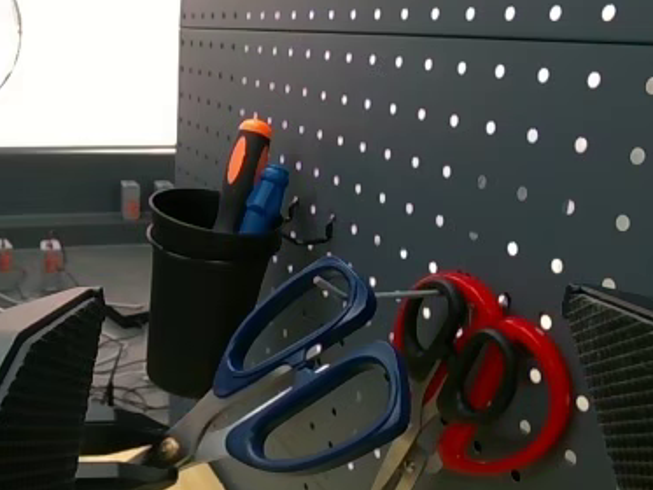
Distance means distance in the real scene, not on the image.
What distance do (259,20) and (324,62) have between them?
0.099 meters

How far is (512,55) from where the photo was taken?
279mm

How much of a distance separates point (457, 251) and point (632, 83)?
10.5 centimetres

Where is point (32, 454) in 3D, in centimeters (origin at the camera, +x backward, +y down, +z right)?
(-7.3, 2.3, -3.2)

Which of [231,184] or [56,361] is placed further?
[231,184]

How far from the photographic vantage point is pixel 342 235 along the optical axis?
40.0cm

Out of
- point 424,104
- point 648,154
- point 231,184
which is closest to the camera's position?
point 648,154

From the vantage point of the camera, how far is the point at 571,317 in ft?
0.363

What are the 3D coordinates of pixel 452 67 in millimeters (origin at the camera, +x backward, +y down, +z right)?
(-308, -78, 55)

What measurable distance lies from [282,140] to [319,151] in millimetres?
50

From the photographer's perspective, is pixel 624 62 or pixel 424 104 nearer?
pixel 624 62

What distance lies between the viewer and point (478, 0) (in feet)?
0.959

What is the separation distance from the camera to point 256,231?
0.403m

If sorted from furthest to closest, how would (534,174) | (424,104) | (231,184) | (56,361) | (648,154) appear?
(231,184), (424,104), (534,174), (648,154), (56,361)

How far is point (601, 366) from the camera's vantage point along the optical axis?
0.101 meters

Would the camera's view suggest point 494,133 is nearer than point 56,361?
No

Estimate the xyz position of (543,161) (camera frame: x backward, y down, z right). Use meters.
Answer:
(-0.270, -0.032, 0.082)

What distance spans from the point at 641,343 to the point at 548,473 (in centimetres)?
20.9

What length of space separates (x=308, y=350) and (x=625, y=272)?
0.115 meters

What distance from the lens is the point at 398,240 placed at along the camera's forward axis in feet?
1.156

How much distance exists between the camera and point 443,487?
33.6 centimetres

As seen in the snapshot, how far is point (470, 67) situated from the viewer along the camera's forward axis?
11.79 inches

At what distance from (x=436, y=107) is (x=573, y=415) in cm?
14.4
